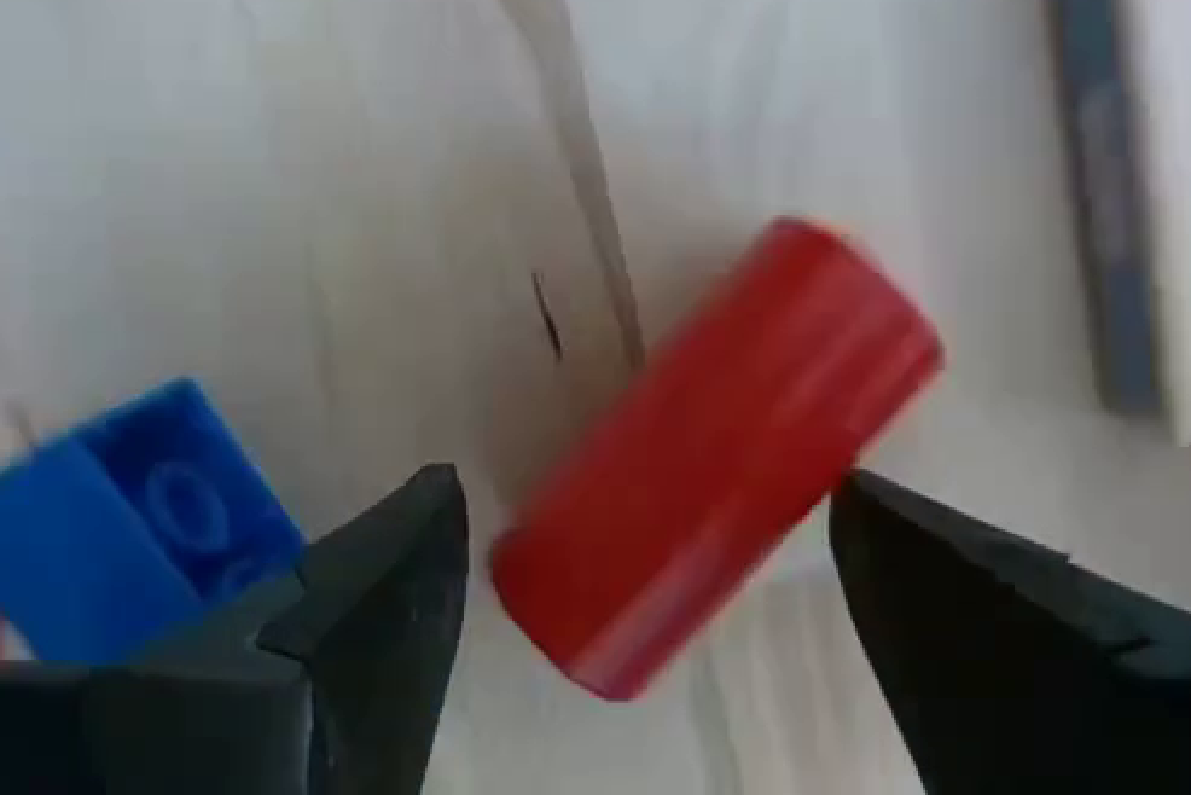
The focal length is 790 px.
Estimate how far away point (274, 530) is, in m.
0.11
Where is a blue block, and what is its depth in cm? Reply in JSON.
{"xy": [124, 518], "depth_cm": 8.8}
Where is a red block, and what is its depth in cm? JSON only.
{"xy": [716, 486], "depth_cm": 9.5}
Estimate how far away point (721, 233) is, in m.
0.12
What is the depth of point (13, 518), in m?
0.09
